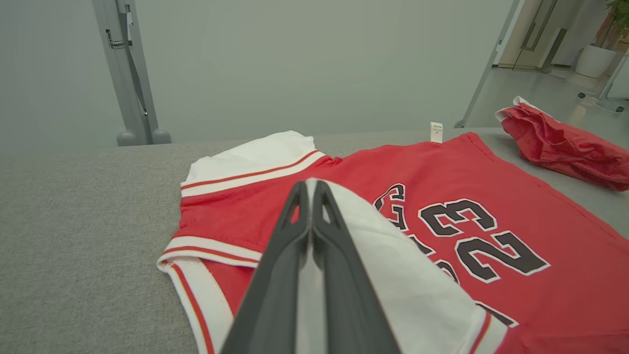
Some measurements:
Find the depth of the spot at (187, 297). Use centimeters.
16 centimeters.
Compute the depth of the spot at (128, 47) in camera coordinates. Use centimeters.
48 centimeters.
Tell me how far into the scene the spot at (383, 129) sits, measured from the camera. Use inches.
32 inches.
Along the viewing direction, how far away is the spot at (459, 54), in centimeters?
76 centimeters.
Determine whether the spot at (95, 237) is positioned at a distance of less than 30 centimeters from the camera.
Yes.
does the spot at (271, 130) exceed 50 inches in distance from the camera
No.
